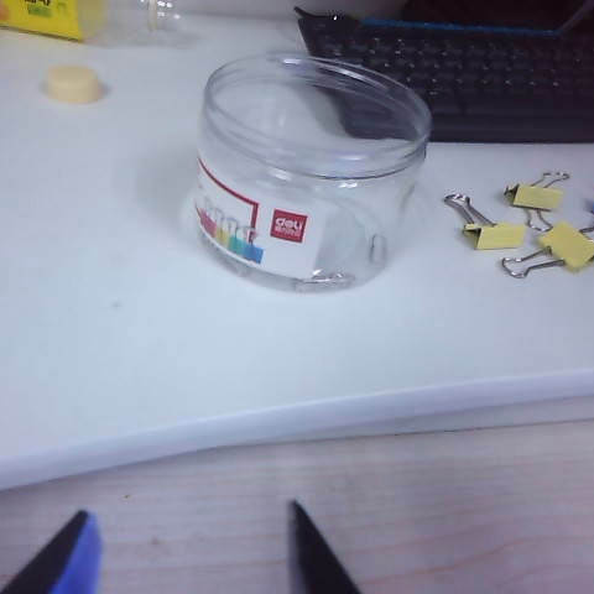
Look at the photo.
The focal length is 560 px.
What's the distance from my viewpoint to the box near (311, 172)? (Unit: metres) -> The box near (311, 172) sits about 0.212 metres away.
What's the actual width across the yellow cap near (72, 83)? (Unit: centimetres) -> 3.3 centimetres
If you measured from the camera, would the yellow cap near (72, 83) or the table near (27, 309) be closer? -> Closer: the table
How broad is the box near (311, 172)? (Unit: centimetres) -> My estimate is 9.1 centimetres.
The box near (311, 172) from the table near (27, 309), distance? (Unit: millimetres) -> Roughly 122 millimetres.
